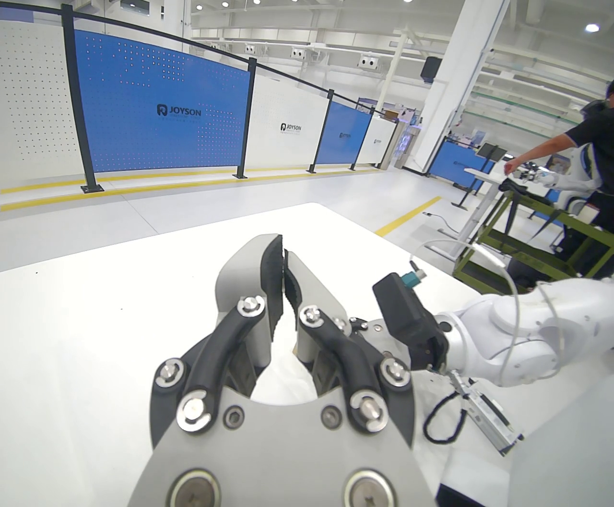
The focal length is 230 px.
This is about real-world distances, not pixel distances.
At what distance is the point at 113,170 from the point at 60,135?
1.321 ft

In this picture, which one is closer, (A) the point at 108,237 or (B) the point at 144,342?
(B) the point at 144,342

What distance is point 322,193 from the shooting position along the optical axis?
292.4cm

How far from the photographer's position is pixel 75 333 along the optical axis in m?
0.279

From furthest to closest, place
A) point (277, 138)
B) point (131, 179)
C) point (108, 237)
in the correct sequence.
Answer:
1. point (277, 138)
2. point (131, 179)
3. point (108, 237)

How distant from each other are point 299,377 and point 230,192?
2.177 meters

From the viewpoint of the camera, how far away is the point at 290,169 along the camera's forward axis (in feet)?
11.380

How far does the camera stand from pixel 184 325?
1.077ft

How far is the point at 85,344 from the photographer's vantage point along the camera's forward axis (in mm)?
271

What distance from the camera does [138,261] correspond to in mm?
407

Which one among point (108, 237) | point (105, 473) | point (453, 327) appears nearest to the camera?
point (105, 473)

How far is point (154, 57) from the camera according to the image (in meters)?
1.580

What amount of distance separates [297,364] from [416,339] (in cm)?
17.3

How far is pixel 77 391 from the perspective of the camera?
23.1 cm

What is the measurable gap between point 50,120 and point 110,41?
2.139ft

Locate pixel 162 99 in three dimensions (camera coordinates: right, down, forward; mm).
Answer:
(-1028, -1257, 1767)

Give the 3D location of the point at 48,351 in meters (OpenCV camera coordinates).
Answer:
(-0.292, 0.114, 0.252)

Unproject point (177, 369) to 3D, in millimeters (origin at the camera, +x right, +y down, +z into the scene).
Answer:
(-36, 37, 73)

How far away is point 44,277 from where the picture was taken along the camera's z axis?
0.329 m

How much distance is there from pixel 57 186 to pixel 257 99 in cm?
196.4

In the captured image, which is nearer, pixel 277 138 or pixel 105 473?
pixel 105 473

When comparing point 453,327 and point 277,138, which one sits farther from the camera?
point 277,138

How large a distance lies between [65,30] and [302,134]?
2550mm
